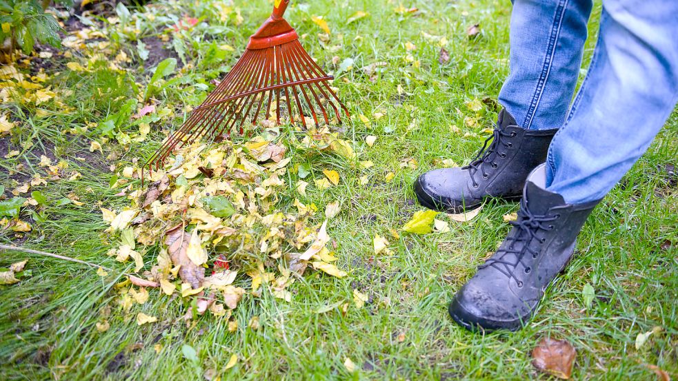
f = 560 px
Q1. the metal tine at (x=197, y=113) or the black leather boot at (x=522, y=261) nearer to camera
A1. the black leather boot

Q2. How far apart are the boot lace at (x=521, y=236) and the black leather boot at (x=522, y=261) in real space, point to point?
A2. 1.8 inches

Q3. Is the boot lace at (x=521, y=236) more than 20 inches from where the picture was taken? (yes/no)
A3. yes

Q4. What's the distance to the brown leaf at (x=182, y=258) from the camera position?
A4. 42.0 inches

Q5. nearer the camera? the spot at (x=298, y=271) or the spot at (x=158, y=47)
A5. the spot at (x=298, y=271)

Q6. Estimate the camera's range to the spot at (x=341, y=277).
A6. 42.1 inches

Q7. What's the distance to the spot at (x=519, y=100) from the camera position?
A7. 43.0 inches

